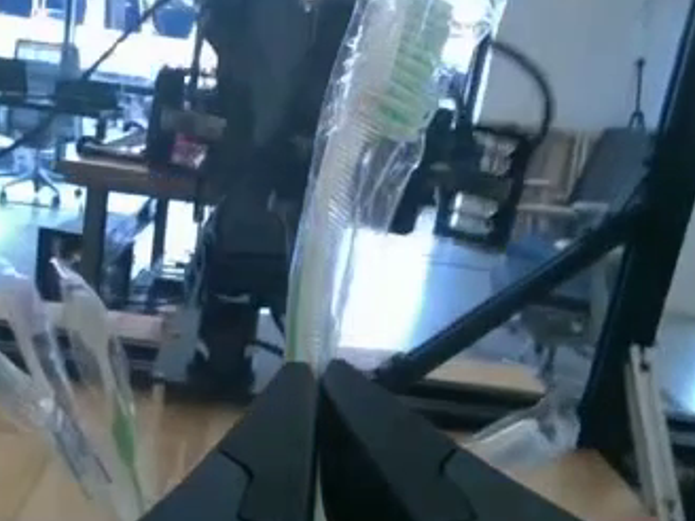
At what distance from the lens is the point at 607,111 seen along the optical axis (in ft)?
13.471

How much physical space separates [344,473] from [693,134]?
609mm

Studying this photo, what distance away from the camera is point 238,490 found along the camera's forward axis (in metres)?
0.064

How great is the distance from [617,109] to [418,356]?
386.6cm

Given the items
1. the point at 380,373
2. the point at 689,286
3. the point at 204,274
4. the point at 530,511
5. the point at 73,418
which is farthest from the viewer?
the point at 689,286

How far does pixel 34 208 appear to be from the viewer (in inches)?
160.07

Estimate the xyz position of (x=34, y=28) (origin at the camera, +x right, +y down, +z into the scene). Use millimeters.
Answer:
(-1881, -1399, 3904)

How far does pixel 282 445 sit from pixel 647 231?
615mm

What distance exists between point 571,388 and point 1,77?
12.246 ft

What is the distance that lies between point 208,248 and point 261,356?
12.6 centimetres

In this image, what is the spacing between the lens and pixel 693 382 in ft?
10.795

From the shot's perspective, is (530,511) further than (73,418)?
No

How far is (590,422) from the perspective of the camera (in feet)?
2.211

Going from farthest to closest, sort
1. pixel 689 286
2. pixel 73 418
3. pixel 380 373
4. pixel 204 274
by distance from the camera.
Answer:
pixel 689 286 → pixel 380 373 → pixel 204 274 → pixel 73 418

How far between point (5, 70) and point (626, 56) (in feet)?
11.320

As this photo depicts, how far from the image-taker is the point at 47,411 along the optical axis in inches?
12.55

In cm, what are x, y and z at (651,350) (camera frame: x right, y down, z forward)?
(26.9, 8.1, 65.4)

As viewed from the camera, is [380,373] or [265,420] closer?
[265,420]

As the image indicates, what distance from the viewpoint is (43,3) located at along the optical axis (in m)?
3.876

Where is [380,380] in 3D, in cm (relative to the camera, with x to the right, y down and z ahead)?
(2.8, 11.1, 64.7)

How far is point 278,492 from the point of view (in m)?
0.064

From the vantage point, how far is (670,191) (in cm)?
61.9
